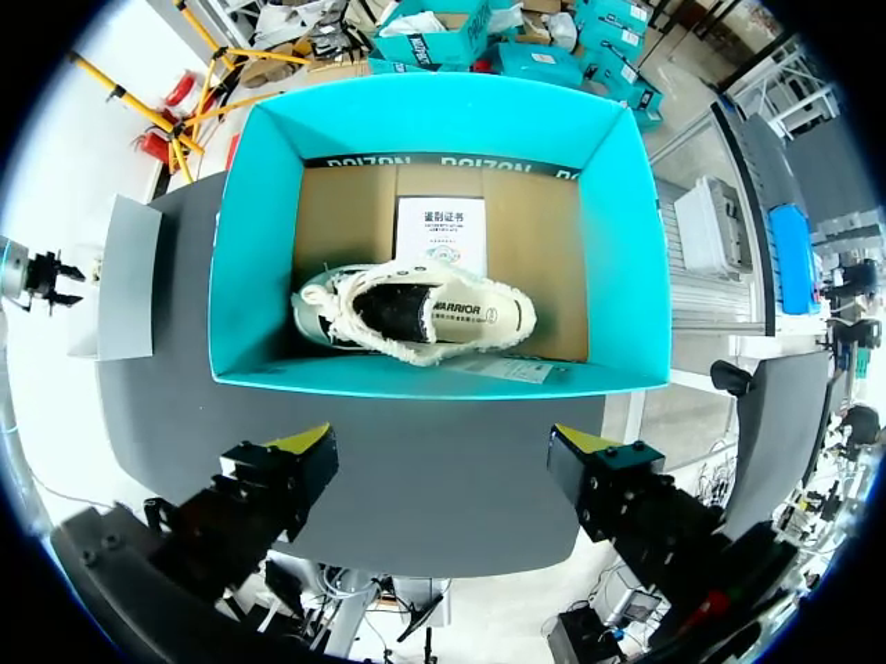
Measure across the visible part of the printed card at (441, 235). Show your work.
True span: about 11.2 cm
Edge pixels: (396, 235), (486, 235)
Span in pixels = 486 - 396 = 90 px
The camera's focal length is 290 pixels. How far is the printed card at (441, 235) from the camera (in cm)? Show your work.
Depth = focal length * true span / span in pixels = 290 * 11.2 / 90 = 36.1 cm
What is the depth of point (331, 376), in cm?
22.6
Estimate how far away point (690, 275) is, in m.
0.938
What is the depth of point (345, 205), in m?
0.342
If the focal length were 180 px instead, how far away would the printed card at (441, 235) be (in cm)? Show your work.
Depth = focal length * true span / span in pixels = 180 * 11.2 / 90 = 22.4 cm
